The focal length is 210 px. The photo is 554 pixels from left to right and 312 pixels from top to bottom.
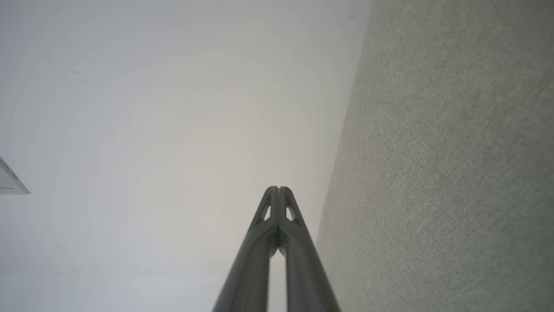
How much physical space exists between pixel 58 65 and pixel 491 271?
0.77 metres

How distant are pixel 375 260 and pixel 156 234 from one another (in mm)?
710

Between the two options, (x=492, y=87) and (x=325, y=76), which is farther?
(x=325, y=76)

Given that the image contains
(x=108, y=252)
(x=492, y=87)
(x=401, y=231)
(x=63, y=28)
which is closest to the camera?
(x=492, y=87)

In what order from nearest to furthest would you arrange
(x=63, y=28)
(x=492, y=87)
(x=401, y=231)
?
(x=492, y=87) → (x=401, y=231) → (x=63, y=28)

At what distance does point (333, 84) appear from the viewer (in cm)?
54.4

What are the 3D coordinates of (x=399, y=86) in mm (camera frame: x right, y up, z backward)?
(119, 66, -201)

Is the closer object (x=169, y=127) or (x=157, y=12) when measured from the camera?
(x=157, y=12)

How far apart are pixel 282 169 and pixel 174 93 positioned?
34.7 centimetres

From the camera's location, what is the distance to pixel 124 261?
75.0 centimetres

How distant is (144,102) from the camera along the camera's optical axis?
524mm

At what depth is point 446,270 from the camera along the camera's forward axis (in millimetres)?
144

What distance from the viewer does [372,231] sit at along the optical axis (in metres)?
0.24

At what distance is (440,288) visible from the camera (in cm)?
14.9

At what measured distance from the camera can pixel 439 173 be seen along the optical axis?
151 mm

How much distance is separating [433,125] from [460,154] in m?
0.03

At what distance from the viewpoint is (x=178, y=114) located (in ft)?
1.79

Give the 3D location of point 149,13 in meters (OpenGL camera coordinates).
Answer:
(-0.270, 0.308, -0.447)

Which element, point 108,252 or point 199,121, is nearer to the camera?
point 199,121

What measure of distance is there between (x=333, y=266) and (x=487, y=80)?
37.9 centimetres

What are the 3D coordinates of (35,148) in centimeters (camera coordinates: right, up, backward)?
(-65.1, 1.9, -54.8)

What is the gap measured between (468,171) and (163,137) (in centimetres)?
60.9

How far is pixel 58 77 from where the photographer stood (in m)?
0.48
